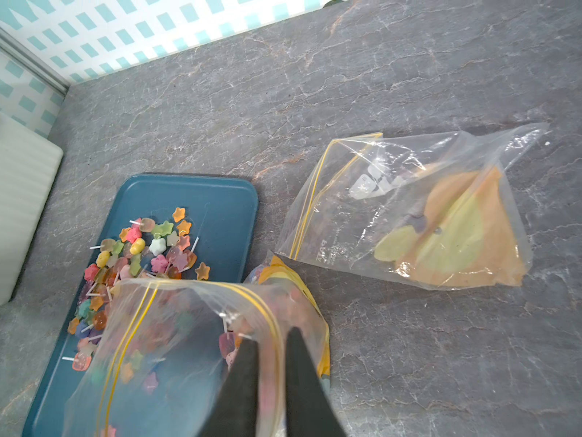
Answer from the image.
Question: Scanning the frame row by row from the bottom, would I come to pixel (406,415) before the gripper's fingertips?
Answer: yes

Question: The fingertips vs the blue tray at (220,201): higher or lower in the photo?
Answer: lower

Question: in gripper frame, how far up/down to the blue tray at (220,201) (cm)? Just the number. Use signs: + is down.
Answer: 5.8

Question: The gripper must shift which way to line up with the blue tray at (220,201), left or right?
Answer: left

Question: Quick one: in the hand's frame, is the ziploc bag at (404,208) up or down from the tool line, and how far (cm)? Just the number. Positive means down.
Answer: 3.1

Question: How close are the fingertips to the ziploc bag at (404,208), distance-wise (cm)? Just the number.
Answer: 23.9

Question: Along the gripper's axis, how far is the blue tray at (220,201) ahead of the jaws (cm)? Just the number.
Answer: 26.2

